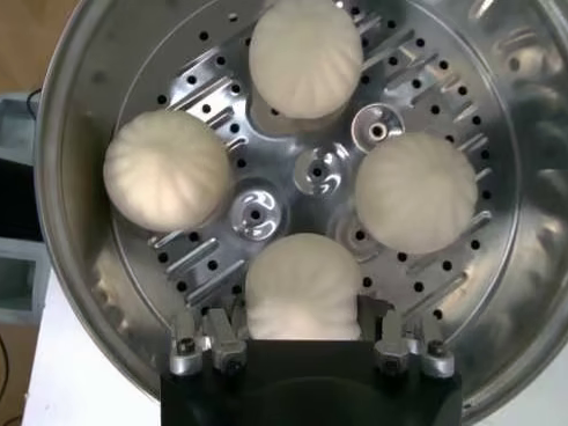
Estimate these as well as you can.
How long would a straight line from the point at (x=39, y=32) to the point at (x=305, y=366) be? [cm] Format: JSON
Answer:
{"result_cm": 143}
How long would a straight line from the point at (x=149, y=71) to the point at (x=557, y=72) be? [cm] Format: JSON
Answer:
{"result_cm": 25}
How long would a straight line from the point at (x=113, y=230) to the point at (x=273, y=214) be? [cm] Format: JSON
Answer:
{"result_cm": 10}
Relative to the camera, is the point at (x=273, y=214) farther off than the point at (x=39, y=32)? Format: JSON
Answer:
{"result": false}
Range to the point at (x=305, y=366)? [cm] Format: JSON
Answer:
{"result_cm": 15}
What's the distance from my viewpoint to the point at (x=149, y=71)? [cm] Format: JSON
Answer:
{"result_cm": 26}
